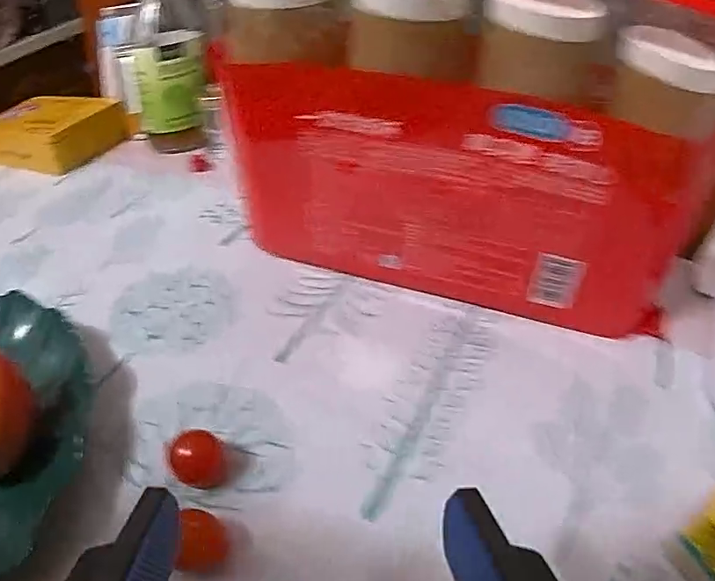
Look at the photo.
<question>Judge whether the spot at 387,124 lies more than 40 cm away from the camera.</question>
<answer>No</answer>
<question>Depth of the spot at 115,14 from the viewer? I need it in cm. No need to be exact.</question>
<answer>Approximately 53 cm</answer>
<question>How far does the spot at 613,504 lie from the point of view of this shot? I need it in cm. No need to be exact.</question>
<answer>Approximately 23 cm</answer>
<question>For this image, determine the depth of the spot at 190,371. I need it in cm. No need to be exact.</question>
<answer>Approximately 29 cm</answer>
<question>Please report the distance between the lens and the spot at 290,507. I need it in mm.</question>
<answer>Approximately 225 mm</answer>
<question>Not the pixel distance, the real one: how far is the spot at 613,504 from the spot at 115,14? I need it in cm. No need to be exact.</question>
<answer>Approximately 66 cm</answer>
